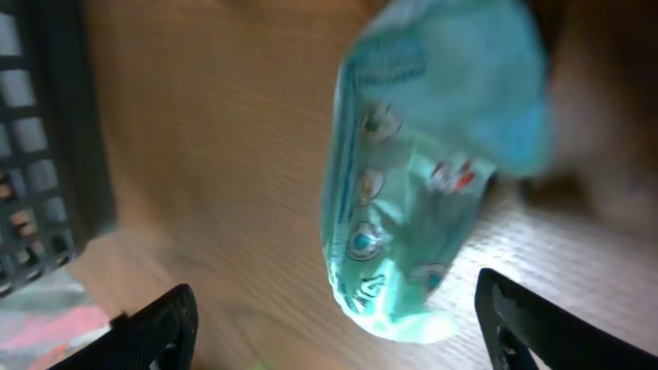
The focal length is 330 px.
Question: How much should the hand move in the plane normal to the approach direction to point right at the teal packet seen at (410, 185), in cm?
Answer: right 2.4, then up 3.2

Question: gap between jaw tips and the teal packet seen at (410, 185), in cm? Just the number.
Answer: 4.2

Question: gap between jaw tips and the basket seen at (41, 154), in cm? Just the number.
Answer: 29.2

